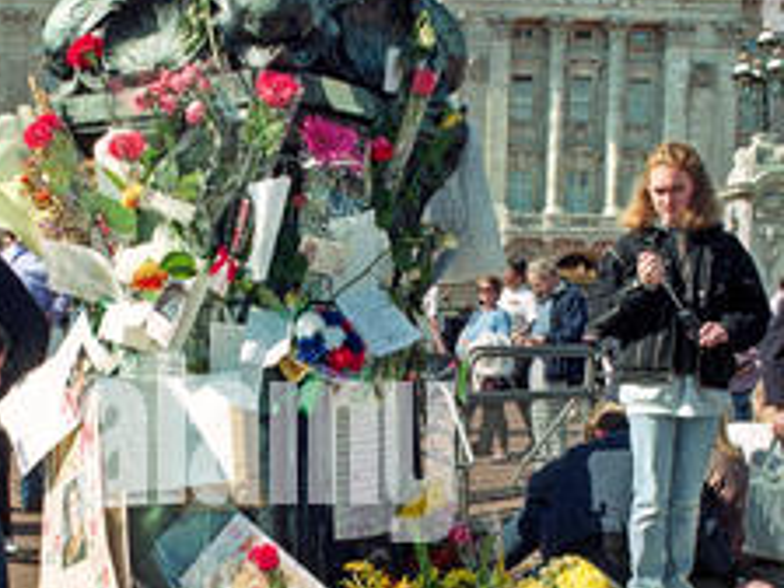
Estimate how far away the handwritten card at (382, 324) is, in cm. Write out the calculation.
Edge pixels: (355, 282), (402, 353)
Real size ≈ 21.2 cm
Apparent size = √((402 − 355)² + (353 − 282)²) = 85 px
Focal length ≈ 1360 px
Depth = focal length × real size ÷ apparent size = 1360 × 21.2 ÷ 85 = 339.2 cm
